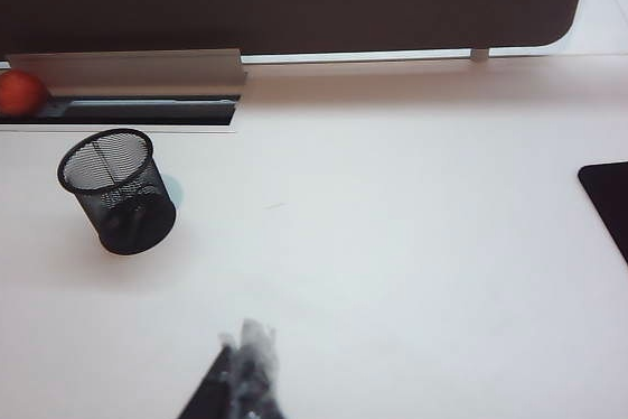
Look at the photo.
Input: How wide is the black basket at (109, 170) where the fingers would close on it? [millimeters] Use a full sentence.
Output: The physical width of the black basket at (109, 170) comes out to 80 millimeters.
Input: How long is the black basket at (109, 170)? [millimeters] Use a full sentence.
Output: Taking its longest dimension, the black basket at (109, 170) measures about 128 millimeters.
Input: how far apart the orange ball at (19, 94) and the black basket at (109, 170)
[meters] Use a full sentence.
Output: The direct distance between the orange ball at (19, 94) and the black basket at (109, 170) works out to 0.289 meters.
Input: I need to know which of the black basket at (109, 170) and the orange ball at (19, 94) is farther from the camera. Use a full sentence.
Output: In terms of distance to the camera, between the black basket at (109, 170) and the orange ball at (19, 94) the larger belongs to the orange ball.
